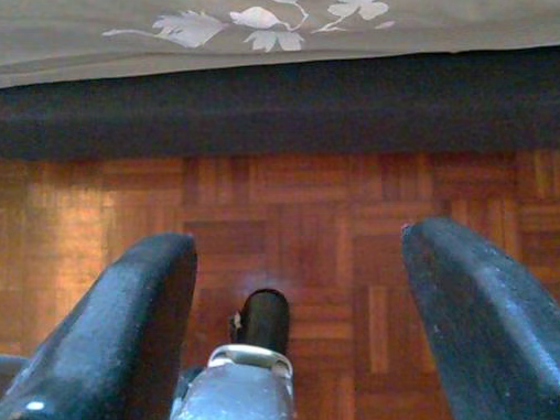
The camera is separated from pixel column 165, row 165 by 706 millimeters.
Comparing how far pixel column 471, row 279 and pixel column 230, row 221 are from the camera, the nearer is pixel column 471, row 279.
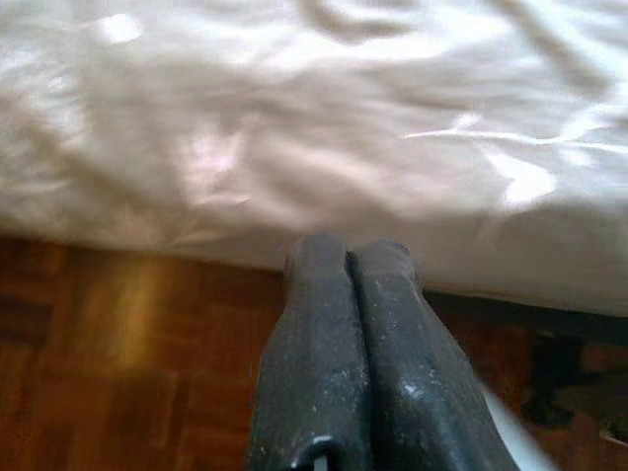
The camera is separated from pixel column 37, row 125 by 252 millimeters.
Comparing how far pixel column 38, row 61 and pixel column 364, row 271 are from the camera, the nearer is pixel column 364, row 271.
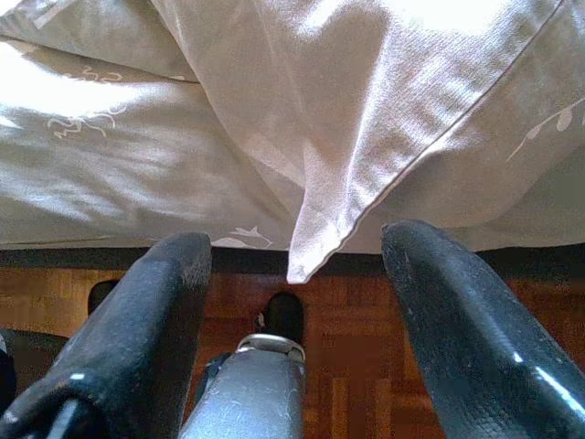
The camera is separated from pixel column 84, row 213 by 283 millimeters.
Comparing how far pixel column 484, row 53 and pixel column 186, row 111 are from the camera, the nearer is pixel column 484, row 53.
